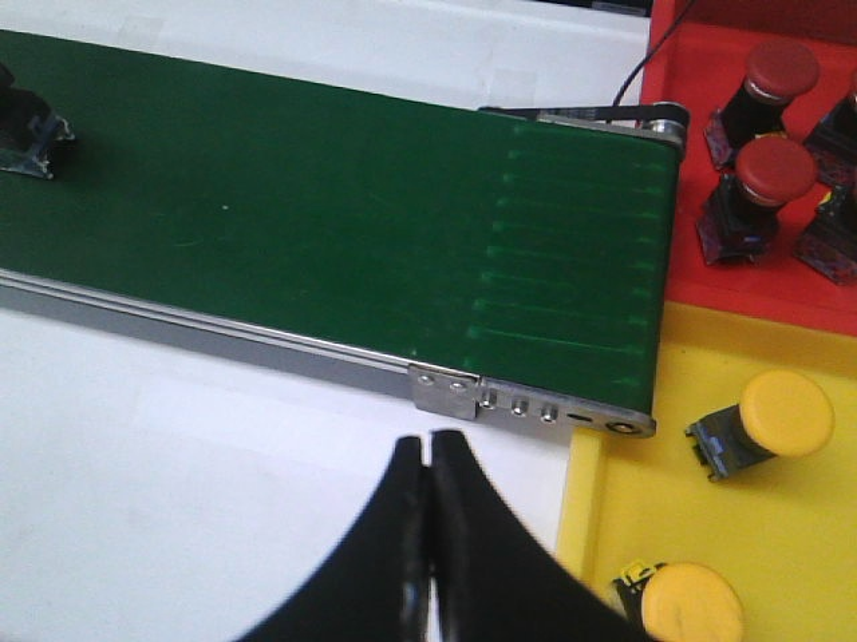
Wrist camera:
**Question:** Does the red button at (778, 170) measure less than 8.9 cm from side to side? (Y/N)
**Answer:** Y

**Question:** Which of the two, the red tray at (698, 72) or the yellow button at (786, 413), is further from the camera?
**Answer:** the red tray

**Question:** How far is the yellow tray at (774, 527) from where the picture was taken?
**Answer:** 33.4 cm

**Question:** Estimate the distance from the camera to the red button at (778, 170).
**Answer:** 32.9 cm

